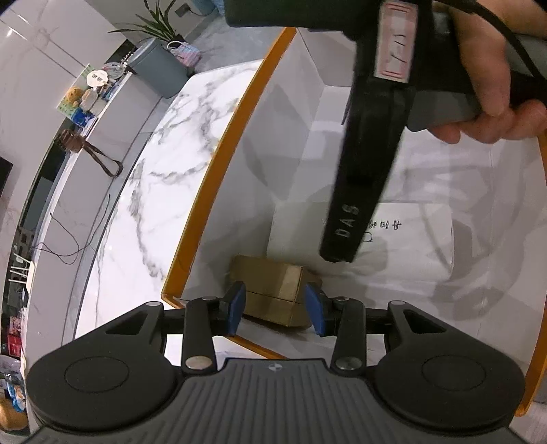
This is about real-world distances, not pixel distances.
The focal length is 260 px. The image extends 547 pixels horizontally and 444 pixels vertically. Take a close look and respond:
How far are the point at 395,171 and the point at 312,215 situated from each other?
95 millimetres

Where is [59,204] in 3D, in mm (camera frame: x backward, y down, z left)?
(-1091, -138, 1245)

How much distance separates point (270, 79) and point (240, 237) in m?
0.14

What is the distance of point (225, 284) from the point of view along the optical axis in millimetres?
193

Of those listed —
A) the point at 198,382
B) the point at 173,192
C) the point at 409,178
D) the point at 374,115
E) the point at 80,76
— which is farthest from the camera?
the point at 80,76

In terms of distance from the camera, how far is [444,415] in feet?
0.11

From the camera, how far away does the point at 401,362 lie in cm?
5.5

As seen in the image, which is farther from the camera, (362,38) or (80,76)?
(80,76)

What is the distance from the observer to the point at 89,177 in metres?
1.23

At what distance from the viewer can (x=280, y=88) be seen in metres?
0.21

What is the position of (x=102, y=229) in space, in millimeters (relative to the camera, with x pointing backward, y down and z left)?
(-1243, 5, 1001)

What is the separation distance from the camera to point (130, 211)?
0.40 meters

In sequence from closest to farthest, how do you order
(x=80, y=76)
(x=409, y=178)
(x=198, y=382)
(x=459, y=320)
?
(x=198, y=382) < (x=459, y=320) < (x=409, y=178) < (x=80, y=76)

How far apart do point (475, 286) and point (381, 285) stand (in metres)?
0.08

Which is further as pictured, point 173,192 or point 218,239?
point 173,192

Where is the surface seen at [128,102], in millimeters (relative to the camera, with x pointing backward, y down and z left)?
(-1295, -804, 933)

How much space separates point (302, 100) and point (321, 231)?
14.8 cm

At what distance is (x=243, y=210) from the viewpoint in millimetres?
199

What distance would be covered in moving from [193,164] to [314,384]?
36.1 centimetres

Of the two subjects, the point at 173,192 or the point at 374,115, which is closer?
the point at 374,115

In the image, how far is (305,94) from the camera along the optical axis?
0.25 m

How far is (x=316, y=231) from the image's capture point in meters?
0.21

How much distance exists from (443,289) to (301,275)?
119 mm
